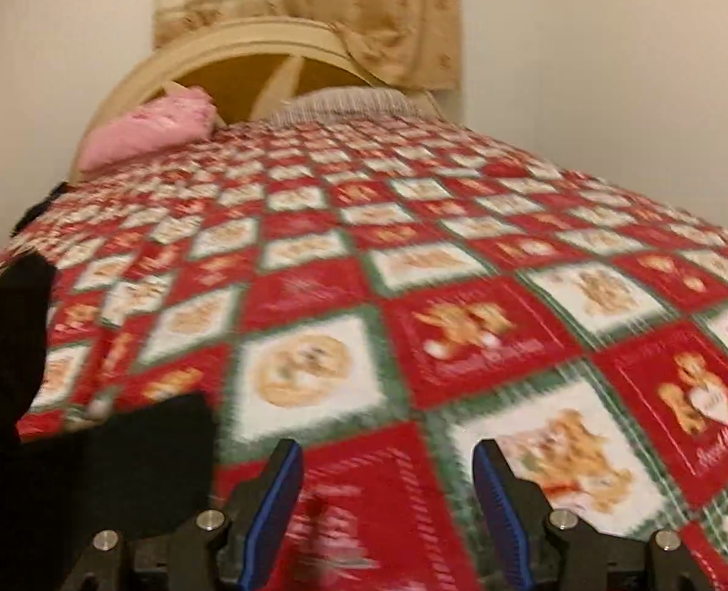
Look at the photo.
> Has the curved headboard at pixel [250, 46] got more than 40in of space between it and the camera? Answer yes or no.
yes
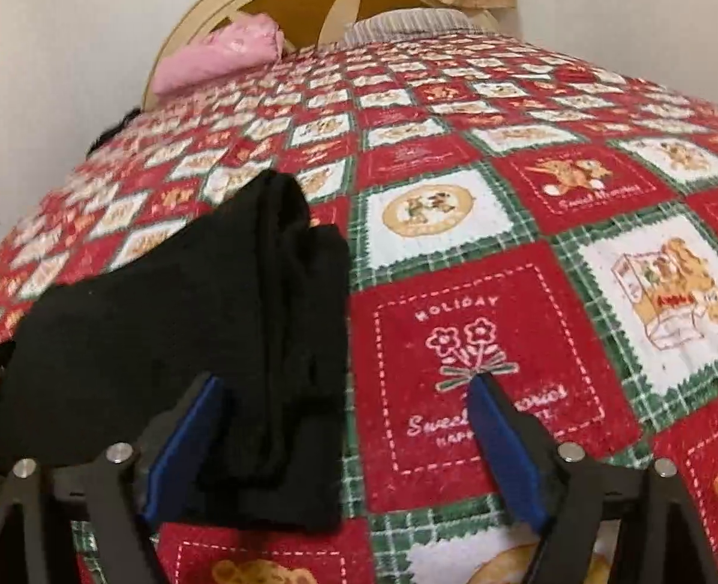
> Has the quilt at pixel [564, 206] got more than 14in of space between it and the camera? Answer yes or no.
no
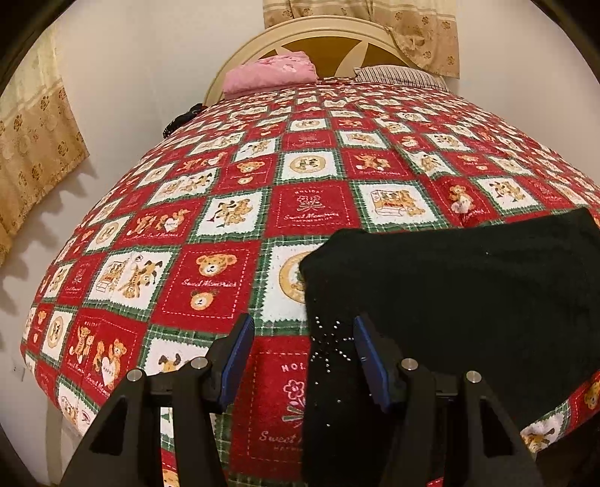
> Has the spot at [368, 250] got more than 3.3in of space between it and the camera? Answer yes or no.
yes
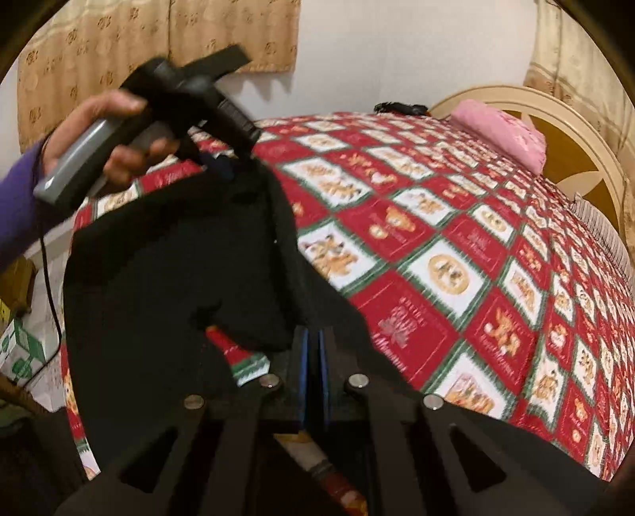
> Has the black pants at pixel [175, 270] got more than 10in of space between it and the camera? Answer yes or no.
no
